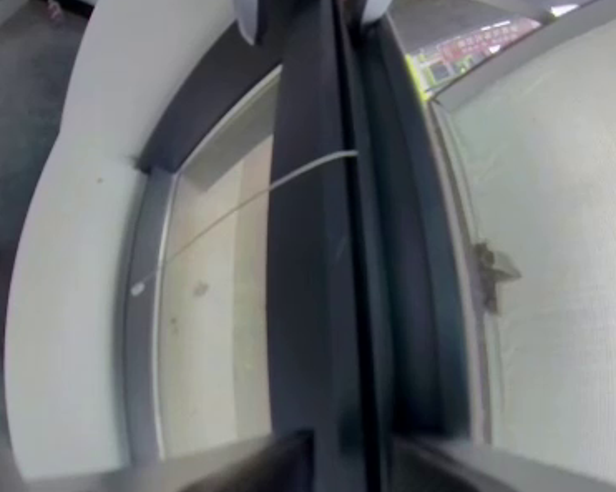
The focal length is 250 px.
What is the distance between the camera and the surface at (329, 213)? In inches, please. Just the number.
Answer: 5.5
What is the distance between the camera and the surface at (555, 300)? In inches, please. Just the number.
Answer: 9.7
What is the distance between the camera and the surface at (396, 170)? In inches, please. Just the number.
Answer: 5.4
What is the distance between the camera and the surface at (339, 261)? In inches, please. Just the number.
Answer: 5.1
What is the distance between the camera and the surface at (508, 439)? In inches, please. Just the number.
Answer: 8.8
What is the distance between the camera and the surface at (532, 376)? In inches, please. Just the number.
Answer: 9.5
